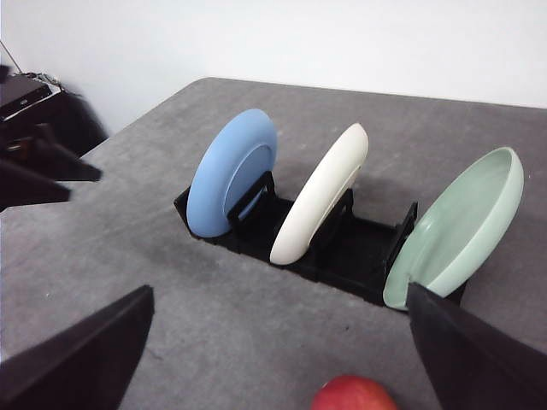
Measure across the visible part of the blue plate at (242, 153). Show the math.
Real span ~ 18.0 cm
Opposite edges: (191, 228), (268, 117)
Span in pixels = sqrt((268 - 191)**2 + (228 - 117)**2) = 135 px
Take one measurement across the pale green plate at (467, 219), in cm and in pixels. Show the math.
Real span ~ 17.4 cm
Opposite edges: (397, 308), (518, 157)
Span in pixels = sqrt((518 - 397)**2 + (308 - 157)**2) = 193 px
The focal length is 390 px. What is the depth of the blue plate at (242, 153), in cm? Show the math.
Distance from the camera = focal length * real span / span in pixels = 390 * 18.0 / 135 = 52.0 cm
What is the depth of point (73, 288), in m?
0.595
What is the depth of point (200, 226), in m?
0.509
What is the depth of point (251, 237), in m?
0.574
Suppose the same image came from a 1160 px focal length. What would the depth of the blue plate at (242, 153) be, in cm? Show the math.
Distance from the camera = focal length * real span / span in pixels = 1160 * 18.0 / 135 = 154.7 cm
